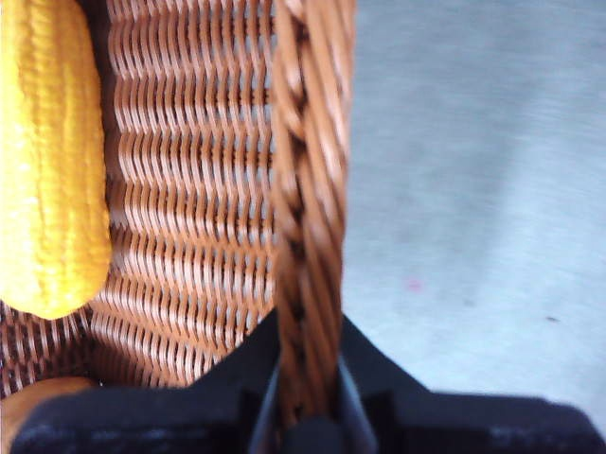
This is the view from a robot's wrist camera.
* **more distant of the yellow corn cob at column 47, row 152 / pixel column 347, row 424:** the yellow corn cob at column 47, row 152
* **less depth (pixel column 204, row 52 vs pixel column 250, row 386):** pixel column 250, row 386
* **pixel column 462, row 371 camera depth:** 301 mm
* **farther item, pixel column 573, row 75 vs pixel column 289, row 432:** pixel column 573, row 75
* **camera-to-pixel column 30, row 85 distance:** 184 mm
